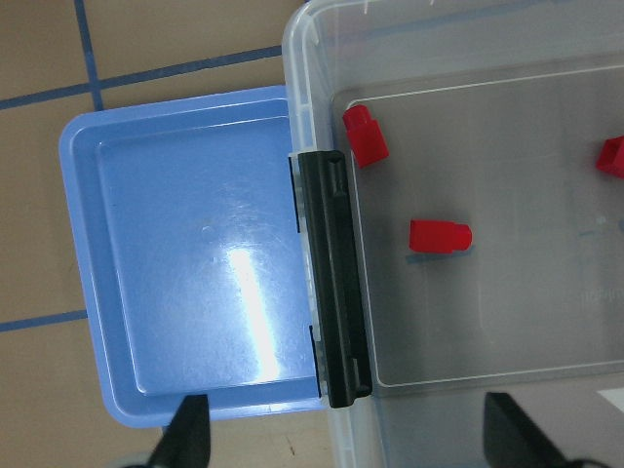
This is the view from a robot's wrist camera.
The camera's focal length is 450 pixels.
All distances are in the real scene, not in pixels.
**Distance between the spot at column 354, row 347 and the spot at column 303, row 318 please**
around 6.9 in

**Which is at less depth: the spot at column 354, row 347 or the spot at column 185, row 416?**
the spot at column 185, row 416

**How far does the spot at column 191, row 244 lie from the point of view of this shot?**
around 19.2 in

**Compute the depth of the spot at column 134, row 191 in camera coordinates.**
around 19.1 in

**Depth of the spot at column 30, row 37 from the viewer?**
around 18.9 in

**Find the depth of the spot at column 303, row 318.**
around 19.3 in

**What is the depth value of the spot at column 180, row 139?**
around 18.8 in

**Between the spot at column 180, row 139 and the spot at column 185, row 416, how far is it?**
around 15.6 in

